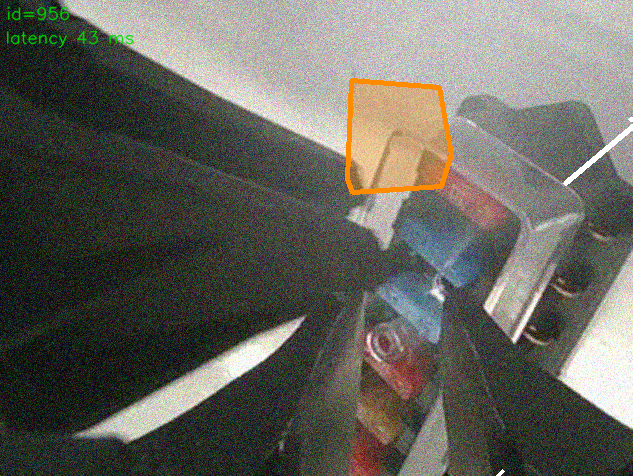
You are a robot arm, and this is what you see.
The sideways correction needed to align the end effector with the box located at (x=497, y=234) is 2.2 centimetres right.
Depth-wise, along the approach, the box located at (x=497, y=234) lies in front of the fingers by 1.6 centimetres.
